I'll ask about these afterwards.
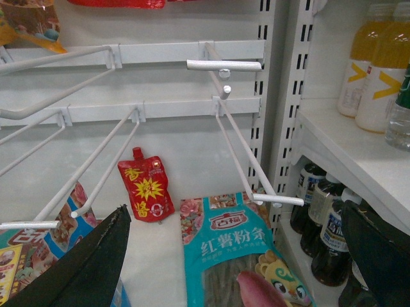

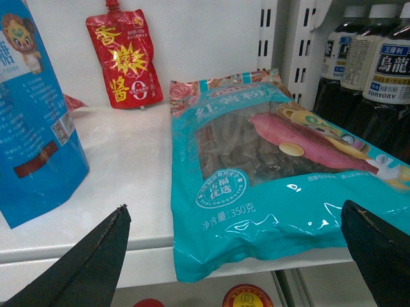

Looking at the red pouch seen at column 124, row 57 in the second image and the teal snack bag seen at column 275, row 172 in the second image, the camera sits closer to the teal snack bag.
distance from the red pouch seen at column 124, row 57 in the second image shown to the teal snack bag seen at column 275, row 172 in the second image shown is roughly 342 mm
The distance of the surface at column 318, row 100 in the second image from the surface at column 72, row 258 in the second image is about 490 mm.
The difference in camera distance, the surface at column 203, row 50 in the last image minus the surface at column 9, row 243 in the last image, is 252 mm.
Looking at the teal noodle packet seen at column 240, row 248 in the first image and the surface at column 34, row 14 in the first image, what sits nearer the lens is the surface at column 34, row 14 in the first image.
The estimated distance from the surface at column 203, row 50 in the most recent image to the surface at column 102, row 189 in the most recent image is 310 mm.
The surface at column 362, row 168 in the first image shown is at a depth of 329 mm.
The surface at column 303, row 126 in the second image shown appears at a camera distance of 262 mm.
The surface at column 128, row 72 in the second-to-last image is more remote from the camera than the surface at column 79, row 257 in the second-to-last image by 370 mm.
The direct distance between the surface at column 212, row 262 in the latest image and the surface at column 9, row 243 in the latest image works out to 158 mm.
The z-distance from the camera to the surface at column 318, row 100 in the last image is 477 mm.
